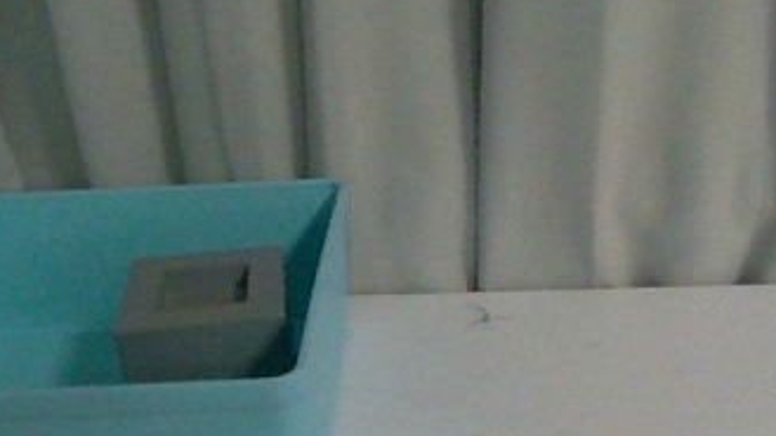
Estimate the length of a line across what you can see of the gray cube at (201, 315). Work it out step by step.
True size ≈ 8.7 cm
Opposite edges: (117, 323), (284, 309)
Size in the image = √((284 − 117)² + (323 − 309)²) = 168 px
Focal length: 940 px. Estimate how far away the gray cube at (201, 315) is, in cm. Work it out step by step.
Distance from the camera = focal length × true size / size in the image = 940 × 8.7 / 168 = 48.7 cm
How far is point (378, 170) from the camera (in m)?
0.639
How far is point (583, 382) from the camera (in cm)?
58.8
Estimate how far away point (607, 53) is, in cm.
58.1
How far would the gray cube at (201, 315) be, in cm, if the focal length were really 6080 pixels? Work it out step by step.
Distance from the camera = focal length × true size / size in the image = 6080 × 8.7 / 168 = 314.9 cm
